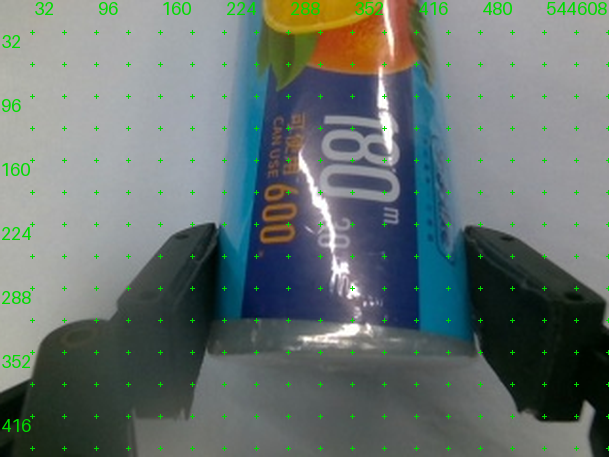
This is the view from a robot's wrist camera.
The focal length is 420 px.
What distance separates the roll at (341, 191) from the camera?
Around 2.7 inches.
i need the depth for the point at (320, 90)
Around 2.9 inches.
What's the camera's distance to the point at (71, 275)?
Around 5.3 inches.
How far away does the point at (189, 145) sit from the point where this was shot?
Around 5.8 inches.
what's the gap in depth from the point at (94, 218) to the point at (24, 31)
Around 1.2 inches.
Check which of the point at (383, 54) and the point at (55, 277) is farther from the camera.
The point at (55, 277).
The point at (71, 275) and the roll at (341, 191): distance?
Around 4.2 inches.
